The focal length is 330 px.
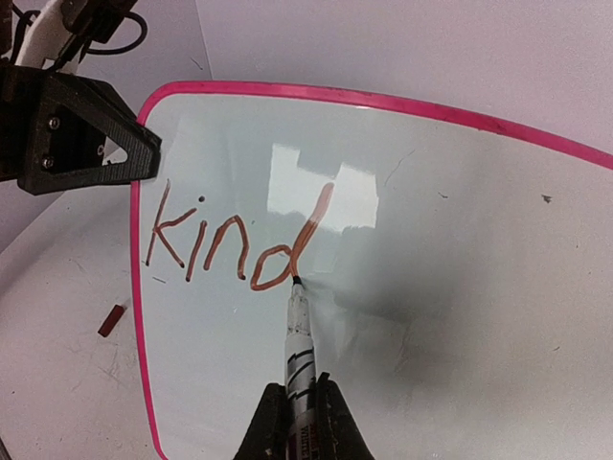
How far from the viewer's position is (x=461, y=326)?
0.407 feet

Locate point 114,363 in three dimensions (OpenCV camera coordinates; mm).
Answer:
(-203, 146, 304)

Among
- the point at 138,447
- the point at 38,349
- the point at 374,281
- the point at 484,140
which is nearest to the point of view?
the point at 484,140

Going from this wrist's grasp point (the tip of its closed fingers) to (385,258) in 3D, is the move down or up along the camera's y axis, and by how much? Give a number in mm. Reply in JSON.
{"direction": "up", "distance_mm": 40}

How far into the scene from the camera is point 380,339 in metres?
0.14

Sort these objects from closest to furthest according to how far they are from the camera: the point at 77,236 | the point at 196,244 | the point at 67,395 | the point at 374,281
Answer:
the point at 374,281 < the point at 196,244 < the point at 67,395 < the point at 77,236

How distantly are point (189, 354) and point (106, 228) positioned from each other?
1.197 feet

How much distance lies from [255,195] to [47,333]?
39.0cm

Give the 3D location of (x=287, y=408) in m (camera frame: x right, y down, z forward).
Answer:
(-0.003, 0.046, 0.076)

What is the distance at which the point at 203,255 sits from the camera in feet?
0.50

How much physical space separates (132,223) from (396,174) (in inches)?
5.21

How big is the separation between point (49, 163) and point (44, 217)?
0.48 metres

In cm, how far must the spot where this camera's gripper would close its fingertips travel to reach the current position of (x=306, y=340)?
2.0

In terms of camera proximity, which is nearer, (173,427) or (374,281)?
(374,281)

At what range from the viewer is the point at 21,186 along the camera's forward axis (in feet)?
0.46

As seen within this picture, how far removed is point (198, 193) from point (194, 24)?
0.72 meters

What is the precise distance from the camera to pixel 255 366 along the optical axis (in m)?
0.16

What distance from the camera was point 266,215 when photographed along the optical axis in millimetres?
138

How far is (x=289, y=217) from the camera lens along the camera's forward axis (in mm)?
135

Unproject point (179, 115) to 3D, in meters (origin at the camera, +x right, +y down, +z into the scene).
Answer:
(-0.055, -0.053, 0.139)

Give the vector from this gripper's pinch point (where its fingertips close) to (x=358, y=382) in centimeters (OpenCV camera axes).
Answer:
(2.6, 2.1, 5.0)

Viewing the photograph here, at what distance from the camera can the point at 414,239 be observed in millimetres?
122

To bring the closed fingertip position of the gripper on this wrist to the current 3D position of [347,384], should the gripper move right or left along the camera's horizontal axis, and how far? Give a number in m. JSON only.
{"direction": "right", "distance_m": 0.021}

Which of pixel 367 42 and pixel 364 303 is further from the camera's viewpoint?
pixel 367 42

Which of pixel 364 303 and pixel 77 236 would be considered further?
pixel 77 236

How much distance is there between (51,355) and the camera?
0.31 metres
